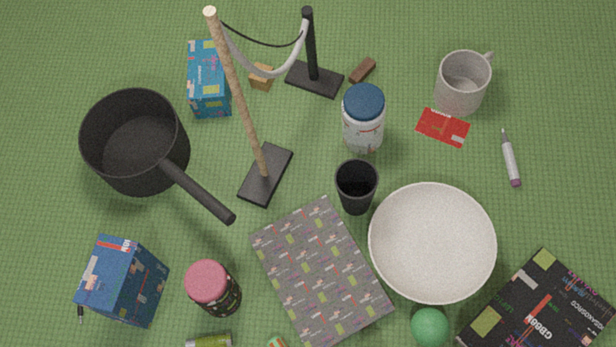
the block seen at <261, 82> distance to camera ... 105.5 cm.
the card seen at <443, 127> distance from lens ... 102.6 cm.
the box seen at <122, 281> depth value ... 79.2 cm.
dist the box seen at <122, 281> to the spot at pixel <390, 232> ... 41.9 cm.
